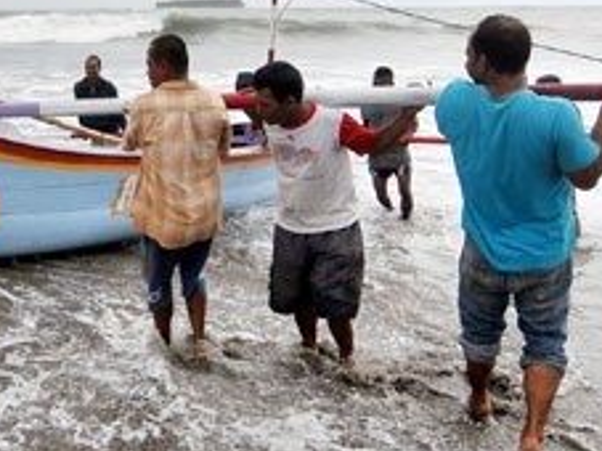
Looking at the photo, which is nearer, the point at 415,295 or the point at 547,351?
the point at 547,351

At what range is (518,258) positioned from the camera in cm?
362

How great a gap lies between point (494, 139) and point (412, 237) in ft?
15.3

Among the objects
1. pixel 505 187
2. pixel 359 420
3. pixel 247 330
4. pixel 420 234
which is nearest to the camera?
pixel 505 187

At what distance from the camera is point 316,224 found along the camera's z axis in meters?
4.36

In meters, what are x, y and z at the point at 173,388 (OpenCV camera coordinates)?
(-0.63, 0.80, 4.48)

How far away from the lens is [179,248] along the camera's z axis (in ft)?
14.5

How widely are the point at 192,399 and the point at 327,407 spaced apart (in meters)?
0.63

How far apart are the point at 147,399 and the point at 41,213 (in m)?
2.38

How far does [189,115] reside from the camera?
4278 mm

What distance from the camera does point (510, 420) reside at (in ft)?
14.2

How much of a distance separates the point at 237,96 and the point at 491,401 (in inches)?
77.5

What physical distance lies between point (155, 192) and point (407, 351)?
1.77 meters

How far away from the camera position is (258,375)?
4.71 meters

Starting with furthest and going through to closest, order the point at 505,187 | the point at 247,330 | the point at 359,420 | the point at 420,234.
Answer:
the point at 420,234 > the point at 247,330 > the point at 359,420 > the point at 505,187

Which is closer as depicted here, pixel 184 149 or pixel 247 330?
pixel 184 149

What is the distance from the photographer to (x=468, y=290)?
388cm

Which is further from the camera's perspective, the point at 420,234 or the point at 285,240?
the point at 420,234

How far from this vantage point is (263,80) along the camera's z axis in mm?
4080

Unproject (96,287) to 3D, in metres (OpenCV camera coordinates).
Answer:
(-1.40, 0.43, 6.16)

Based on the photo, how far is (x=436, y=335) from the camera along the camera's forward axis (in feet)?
18.3

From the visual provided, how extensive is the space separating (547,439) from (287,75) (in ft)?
6.30

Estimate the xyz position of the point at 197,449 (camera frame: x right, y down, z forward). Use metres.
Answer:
(-0.44, 0.94, 3.88)
